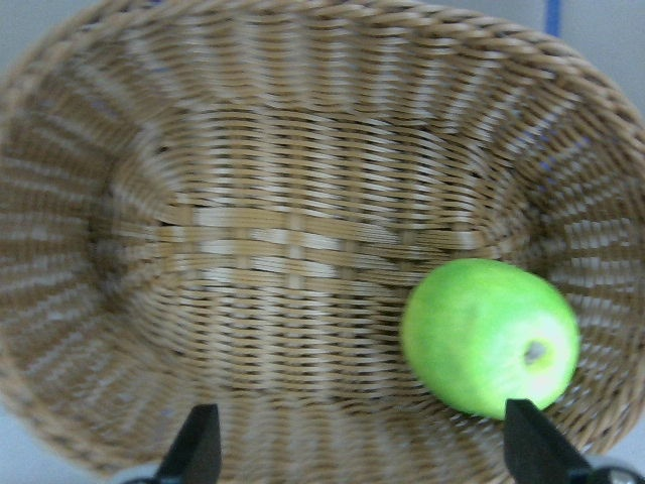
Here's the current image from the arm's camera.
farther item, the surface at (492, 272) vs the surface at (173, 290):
The surface at (173, 290).
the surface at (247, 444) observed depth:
23.7 centimeters.
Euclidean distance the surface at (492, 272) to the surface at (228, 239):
13.7 centimeters.
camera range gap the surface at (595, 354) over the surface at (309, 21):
3.8 centimeters.
